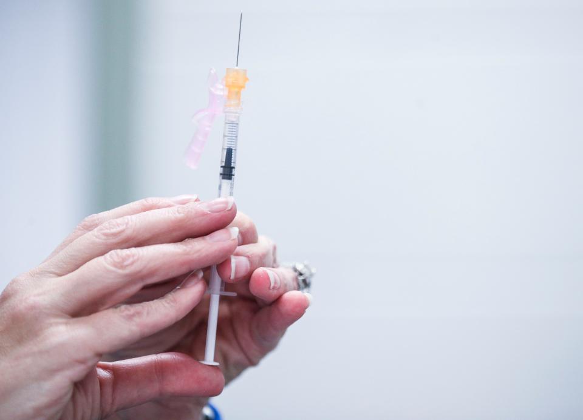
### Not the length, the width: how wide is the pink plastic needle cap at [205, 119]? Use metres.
About 0.009 m

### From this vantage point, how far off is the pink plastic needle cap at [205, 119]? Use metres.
About 0.277 m

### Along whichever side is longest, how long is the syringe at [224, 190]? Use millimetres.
About 144 mm

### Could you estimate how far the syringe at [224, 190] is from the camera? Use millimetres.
About 278 mm

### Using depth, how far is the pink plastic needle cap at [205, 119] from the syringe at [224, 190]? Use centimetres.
About 3.1 cm

